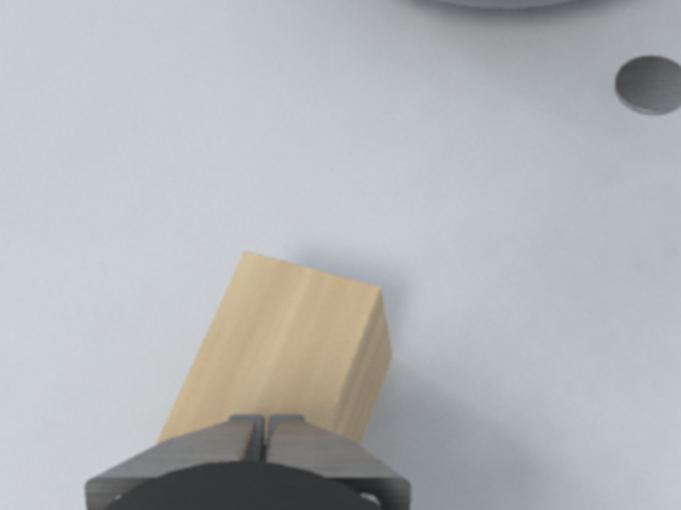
distance camera pixel (263, 102)
(Unit: mm)

roughly 286 millimetres

Next, the distance between the coin @ (652, 86) and the block @ (287, 351). (Unit: mm)

roughly 148 millimetres

Length of the straight line joining pixel (532, 68) and pixel (263, 102)? (Unit: mm)

roughly 87 millimetres

What is the depth value of the block @ (287, 351)? (Unit: mm)

roughly 195 millimetres

Looking at this photo, what's the depth of the coin @ (652, 86)? (Unit: mm)

roughly 268 millimetres

